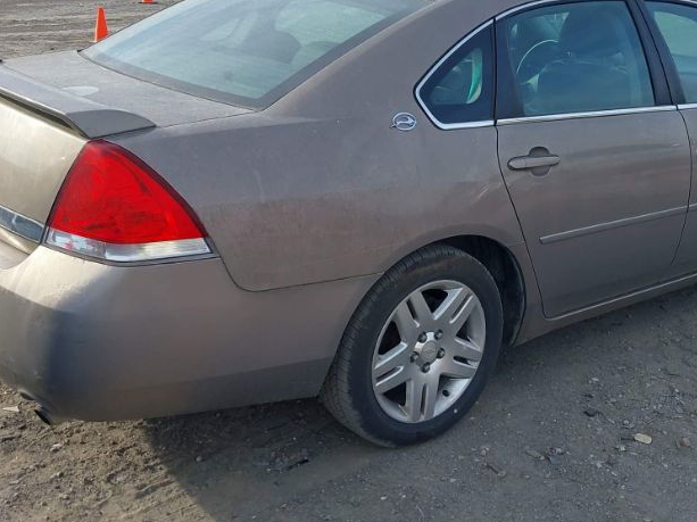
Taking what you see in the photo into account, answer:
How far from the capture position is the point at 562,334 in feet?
14.4

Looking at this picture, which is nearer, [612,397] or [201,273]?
[201,273]

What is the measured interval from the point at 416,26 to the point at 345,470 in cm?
155

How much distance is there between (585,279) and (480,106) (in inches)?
35.0

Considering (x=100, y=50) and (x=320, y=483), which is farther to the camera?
(x=100, y=50)

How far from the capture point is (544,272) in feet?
12.0

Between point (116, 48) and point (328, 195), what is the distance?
4.81 ft

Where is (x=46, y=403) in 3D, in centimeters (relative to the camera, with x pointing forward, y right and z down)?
(291, -87, 41)

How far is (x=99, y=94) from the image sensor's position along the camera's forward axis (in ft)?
10.6

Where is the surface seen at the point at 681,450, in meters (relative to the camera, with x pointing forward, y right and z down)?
(3.44, 1.21, 0.69)

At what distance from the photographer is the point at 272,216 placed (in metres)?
2.90

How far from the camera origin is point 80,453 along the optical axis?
3.45 m

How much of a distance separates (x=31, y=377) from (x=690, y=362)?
2.69 meters

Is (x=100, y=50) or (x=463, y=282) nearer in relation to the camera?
(x=463, y=282)

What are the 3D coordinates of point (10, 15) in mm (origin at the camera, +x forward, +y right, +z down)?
(16027, -5461, -4001)

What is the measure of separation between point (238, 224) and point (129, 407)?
2.05 feet

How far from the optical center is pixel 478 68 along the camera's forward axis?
3.44m

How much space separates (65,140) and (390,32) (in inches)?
45.3

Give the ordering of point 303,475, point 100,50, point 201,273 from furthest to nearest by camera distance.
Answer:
point 100,50 → point 303,475 → point 201,273

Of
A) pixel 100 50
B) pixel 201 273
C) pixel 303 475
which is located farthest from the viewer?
pixel 100 50

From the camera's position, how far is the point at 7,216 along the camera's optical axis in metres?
3.03

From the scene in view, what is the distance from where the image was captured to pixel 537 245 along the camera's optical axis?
3.57 m

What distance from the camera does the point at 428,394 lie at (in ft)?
11.2
